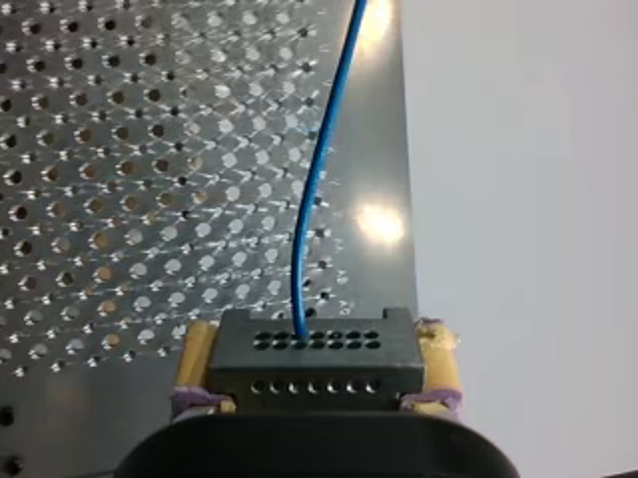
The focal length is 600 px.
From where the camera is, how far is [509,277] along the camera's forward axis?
0.414m

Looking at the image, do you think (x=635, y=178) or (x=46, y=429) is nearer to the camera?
(x=46, y=429)

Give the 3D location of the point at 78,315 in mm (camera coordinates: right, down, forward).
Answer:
(-140, 45, 347)

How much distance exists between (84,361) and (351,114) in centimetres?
21.7

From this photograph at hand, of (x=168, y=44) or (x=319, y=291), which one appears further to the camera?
(x=319, y=291)

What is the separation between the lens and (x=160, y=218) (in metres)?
0.352

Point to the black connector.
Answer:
(316,363)

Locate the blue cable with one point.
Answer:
(310, 198)

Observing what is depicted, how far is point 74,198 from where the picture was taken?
0.342 m

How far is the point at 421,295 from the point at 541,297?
8.5 centimetres

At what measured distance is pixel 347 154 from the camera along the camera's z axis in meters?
0.372

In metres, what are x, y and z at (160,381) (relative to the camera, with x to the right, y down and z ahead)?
(-0.096, 0.086, 0.359)

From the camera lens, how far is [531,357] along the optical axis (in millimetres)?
428

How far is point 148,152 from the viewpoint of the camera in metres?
0.349

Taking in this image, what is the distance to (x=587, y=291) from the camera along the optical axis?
16.88 inches

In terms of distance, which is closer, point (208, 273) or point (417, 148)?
point (208, 273)

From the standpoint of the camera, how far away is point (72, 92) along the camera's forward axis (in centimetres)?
33.8

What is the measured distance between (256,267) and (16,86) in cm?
16.7

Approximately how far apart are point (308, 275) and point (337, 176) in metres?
0.065
